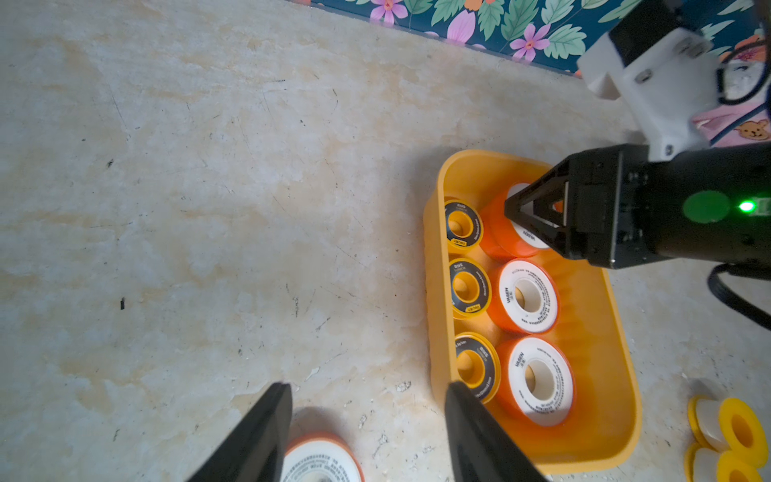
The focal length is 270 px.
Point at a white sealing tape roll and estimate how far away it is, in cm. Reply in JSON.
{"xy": [544, 400], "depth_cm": 23.6}
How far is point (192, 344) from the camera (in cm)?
21.9
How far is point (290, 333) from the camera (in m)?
0.236
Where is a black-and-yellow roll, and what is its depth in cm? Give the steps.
Location: (461, 218)
Edge pixels: (462, 201), (466, 252)
Apparent size = √((466 − 462)² + (252 − 201)²) = 51 px
Real size ≈ 5.4 cm
Depth = focal length × real size / apparent size = 270 × 5.4 / 51 = 28.6 cm
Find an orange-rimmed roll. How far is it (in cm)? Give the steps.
Location: (523, 310)
Edge pixels: (522, 332), (525, 259)
Apparent size = √((525 − 522)² + (332 − 259)²) = 73 px
Real size ≈ 6.9 cm
Depth = focal length × real size / apparent size = 270 × 6.9 / 73 = 25.5 cm
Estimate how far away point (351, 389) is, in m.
0.232
